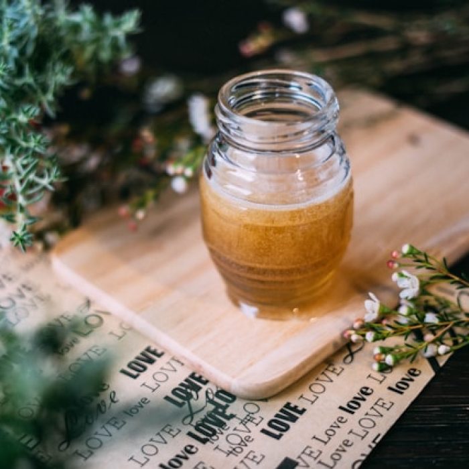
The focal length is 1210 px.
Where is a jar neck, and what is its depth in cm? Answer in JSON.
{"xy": [277, 111], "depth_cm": 50.6}
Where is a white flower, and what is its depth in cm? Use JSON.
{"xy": [200, 116], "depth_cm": 56.2}
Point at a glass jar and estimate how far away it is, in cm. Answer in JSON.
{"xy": [276, 192], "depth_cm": 46.9}
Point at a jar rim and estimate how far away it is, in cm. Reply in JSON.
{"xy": [273, 76], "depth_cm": 49.5}
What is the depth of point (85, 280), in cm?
52.1
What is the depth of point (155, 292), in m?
0.515
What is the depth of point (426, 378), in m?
0.471
